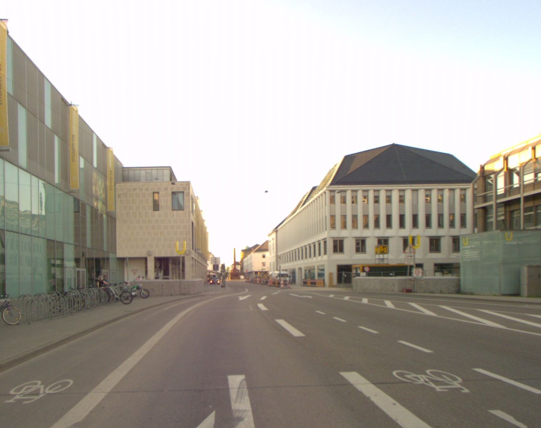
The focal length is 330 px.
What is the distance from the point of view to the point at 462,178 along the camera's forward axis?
49766 millimetres

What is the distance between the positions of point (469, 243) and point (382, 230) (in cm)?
2120

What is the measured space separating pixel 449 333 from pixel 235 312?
787 centimetres

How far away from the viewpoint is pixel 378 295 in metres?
23.4

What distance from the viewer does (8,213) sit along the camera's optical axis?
19.4m

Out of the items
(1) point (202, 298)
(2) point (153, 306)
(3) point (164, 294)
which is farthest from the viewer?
(3) point (164, 294)

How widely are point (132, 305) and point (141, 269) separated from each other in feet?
96.4

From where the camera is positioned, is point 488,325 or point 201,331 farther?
point 488,325

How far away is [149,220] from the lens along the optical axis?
42.2m

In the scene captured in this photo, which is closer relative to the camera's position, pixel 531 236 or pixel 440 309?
pixel 440 309

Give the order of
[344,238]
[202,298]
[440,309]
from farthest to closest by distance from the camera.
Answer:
[344,238]
[202,298]
[440,309]

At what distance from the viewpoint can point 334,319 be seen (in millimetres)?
11090

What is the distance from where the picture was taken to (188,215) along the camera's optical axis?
43.0m

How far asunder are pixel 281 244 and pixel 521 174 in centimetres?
5014

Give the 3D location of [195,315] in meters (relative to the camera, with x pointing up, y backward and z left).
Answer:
(-4.09, -12.82, 3.10)

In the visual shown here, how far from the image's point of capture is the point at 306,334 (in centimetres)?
849

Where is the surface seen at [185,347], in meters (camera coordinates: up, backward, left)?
(-3.01, -6.96, 1.95)

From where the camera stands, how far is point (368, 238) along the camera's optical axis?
46.3 m

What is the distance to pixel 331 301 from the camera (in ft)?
58.6

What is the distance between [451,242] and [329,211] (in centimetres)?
1630

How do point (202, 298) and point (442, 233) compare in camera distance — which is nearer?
point (202, 298)

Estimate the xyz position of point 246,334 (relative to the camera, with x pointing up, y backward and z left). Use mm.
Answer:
(-3189, -8451, 669)

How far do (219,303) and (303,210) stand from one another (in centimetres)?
4214
